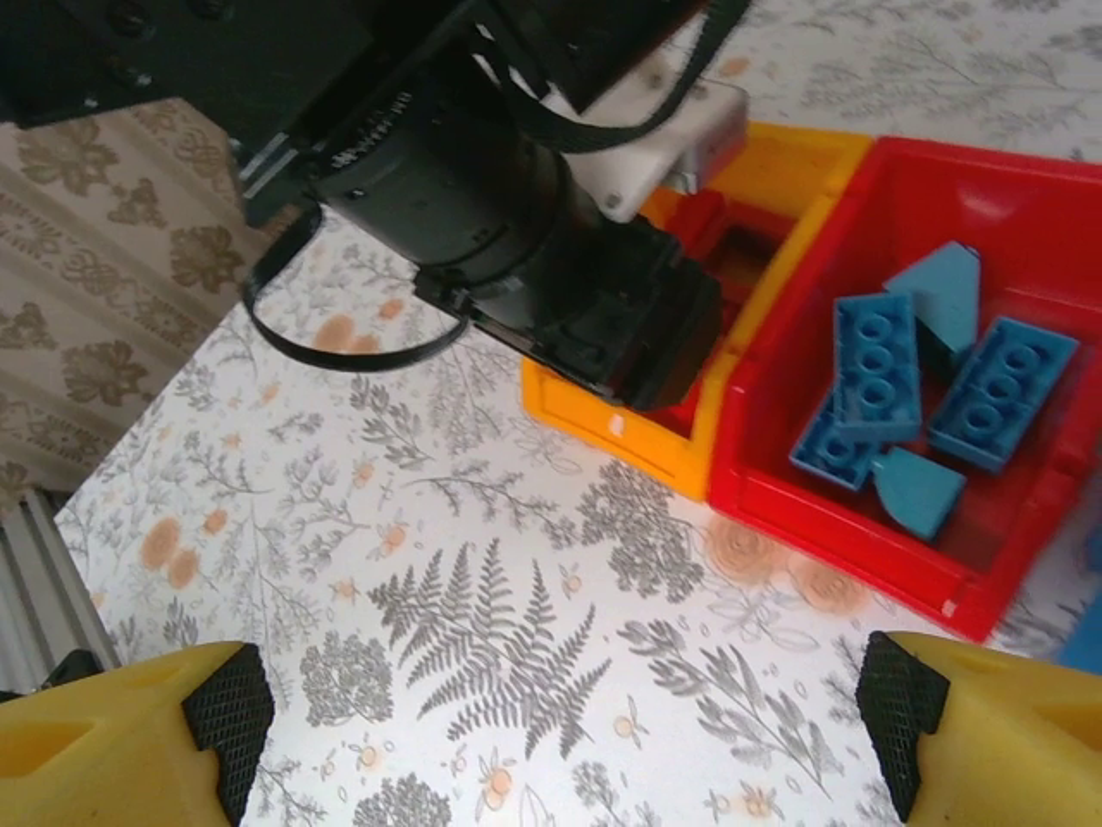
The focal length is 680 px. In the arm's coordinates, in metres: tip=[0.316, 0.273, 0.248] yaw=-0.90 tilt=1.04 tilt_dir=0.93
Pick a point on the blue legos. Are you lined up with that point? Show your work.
Blue legos: at (879, 371)
Going straight down, the gripper lands at: (789, 767)
Error right in the image ≈ 0.070 m
Error up in the image ≈ 0.143 m
Image right, in the arm's axes = (cos(yaw), sin(yaw)) = (cos(-0.90), sin(-0.90)) = (0.622, -0.783)
Image up, in the arm's axes = (-sin(yaw), cos(yaw)) = (0.783, 0.622)
Move = error right × image right + error up × image up = 0.070 × (0.622, -0.783) + 0.143 × (0.783, 0.622) = (0.156, 0.034) m
Target = tip + move = (0.316, 0.273) + (0.156, 0.034) = (0.472, 0.307) m
Distance to move = √(0.156² + 0.034²) = 0.160 m
Lined up (within 0.02 m)? 0.160 ≥ 0.02, so no
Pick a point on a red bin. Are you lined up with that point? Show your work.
Red bin: at (1033, 192)
Going straight down, the gripper lands at: (789, 767)
Error right in the image ≈ 0.143 m
Error up in the image ≈ 0.198 m
Image right, in the arm's axes = (cos(yaw), sin(yaw)) = (cos(-0.90), sin(-0.90)) = (0.622, -0.783)
Image up, in the arm's axes = (-sin(yaw), cos(yaw)) = (0.783, 0.622)
Move = error right × image right + error up × image up = 0.143 × (0.622, -0.783) + 0.198 × (0.783, 0.622) = (0.244, 0.011) m
Target = tip + move = (0.316, 0.273) + (0.244, 0.011) = (0.560, 0.284) m
Distance to move = √(0.244² + 0.011²) = 0.244 m
Lined up (within 0.02 m)? 0.244 ≥ 0.02, so no
